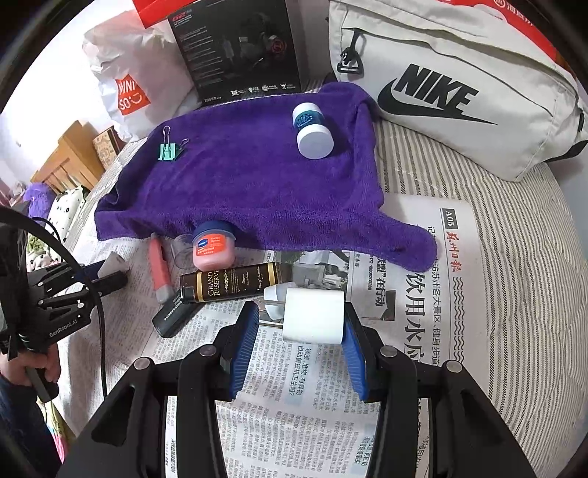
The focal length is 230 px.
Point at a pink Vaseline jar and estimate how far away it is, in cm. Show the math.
Position in the image: (213, 241)
Edges: (213, 220), (213, 270)
Size in the image = 270 - 220 = 50 px
True size ≈ 3.8 cm
Distance from the camera = focal length · true size / size in the image = 230 · 3.8 / 50 = 17.5 cm
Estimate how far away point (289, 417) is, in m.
0.117
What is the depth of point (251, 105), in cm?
26.7
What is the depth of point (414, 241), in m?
0.137
